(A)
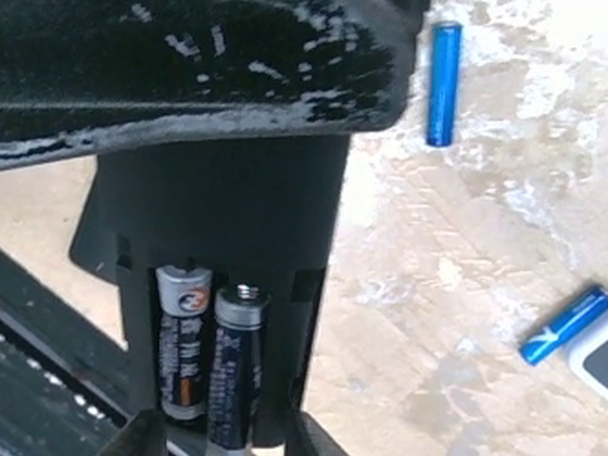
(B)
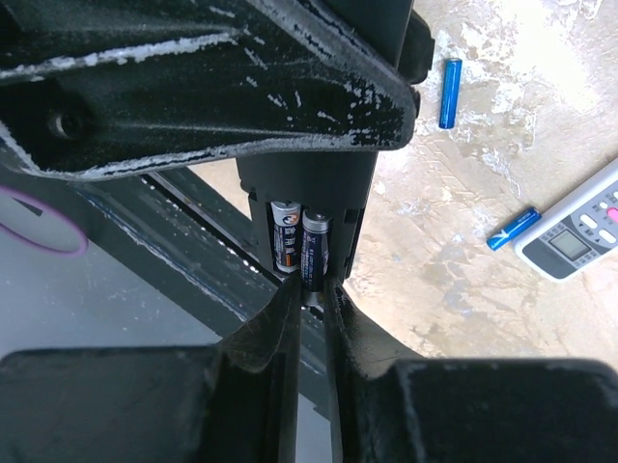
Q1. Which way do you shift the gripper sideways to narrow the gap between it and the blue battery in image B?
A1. right

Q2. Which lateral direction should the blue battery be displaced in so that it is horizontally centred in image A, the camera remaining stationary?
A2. left

